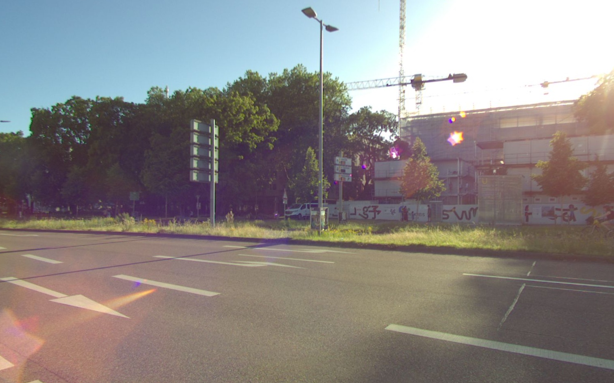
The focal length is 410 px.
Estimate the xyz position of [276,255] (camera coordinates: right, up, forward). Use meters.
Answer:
(-0.87, -1.74, 11.30)

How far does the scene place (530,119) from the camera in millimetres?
76810

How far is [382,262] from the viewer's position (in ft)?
32.4

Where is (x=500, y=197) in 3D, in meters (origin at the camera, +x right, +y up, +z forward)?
(16.50, -0.56, 34.95)

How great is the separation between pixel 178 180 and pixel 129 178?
17.5 m

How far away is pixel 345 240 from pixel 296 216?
32.9 m

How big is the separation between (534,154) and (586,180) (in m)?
20.3

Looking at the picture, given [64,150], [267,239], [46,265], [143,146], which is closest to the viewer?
[46,265]

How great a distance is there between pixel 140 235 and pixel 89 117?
5777 cm

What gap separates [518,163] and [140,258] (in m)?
42.5

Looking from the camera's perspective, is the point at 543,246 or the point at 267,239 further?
the point at 267,239

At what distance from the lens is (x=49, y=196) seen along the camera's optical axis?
59960 mm

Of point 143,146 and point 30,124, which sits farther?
point 30,124

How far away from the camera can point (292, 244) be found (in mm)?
14080

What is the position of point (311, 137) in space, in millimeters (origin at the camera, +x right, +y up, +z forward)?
(681, 7853, 61096)

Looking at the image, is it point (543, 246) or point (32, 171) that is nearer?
point (543, 246)

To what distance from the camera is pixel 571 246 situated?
10.3 m

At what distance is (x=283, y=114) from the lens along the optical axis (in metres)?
77.6

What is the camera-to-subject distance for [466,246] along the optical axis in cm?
1133

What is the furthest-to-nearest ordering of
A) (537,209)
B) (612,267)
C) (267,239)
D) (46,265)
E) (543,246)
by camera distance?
(537,209), (267,239), (543,246), (46,265), (612,267)

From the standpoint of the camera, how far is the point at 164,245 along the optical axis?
47.5ft

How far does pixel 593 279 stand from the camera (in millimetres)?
7481

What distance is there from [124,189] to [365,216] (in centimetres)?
3035
